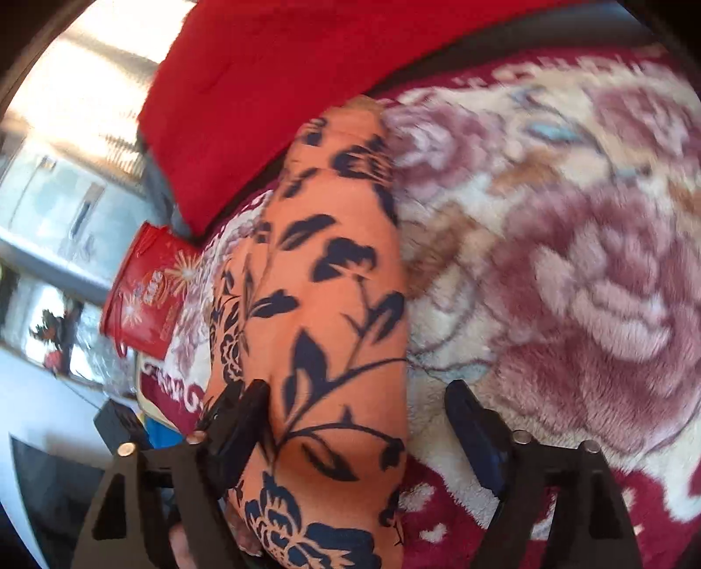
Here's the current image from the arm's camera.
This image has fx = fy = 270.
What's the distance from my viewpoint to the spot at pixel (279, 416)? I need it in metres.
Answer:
0.097 metres
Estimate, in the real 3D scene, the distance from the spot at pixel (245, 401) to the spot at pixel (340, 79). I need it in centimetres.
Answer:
41.4 centimetres
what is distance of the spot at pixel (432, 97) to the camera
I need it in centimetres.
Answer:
21.0 centimetres
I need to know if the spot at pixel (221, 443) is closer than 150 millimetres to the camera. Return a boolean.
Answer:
true
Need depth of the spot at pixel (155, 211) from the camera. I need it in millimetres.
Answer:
961 millimetres
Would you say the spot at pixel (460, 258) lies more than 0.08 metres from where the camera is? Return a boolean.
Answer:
true
